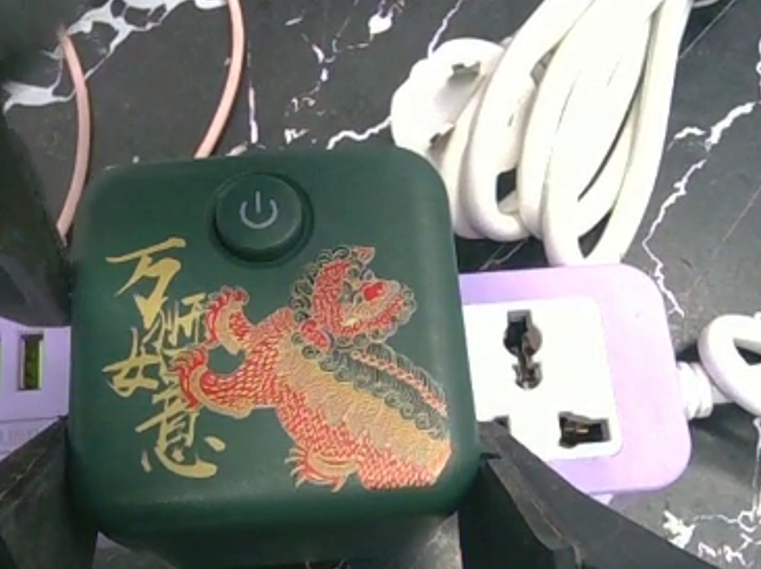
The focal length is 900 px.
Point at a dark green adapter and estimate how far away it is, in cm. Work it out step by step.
Pixel: (273, 449)
Opposite edges: (74, 371), (464, 345)
Apparent size = sqrt((464 - 74)^2 + (371 - 345)^2) = 391 px
Real size ≈ 5.4 cm
Distance = focal length * real size / apparent size = 900 * 5.4 / 391 = 12.4 cm
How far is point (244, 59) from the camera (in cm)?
24.7
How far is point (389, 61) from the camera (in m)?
0.245
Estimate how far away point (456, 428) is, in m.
0.121
